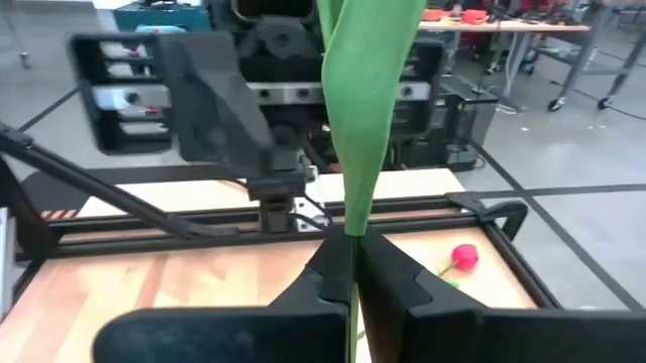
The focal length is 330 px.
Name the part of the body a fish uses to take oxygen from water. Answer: A fish uses its gills to take oxygen from water.
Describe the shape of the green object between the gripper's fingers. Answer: long, thin and slightly twisted
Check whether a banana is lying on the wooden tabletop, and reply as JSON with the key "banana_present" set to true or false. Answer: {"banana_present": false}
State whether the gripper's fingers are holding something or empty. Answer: holding something
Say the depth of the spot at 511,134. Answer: 2.77 meters
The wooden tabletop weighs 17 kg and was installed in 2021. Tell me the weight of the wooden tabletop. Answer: 17 kg
